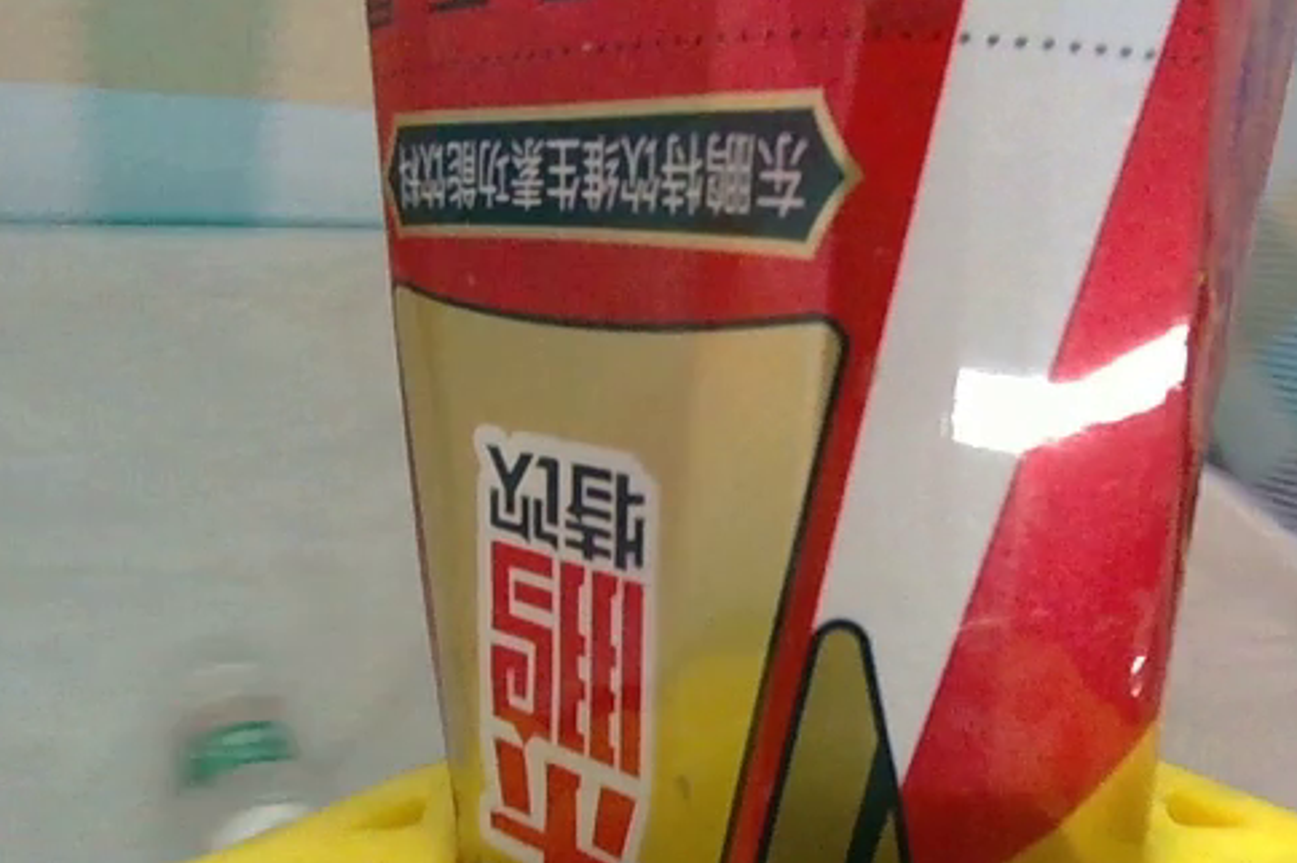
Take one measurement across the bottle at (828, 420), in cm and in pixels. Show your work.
Actual size: about 5.4 cm
Opposite edges: (405, 420), (1207, 420)
Size in pixels = 1207 - 405 = 802 px
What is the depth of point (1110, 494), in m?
0.06
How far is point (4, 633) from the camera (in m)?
0.44
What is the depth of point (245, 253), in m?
0.60
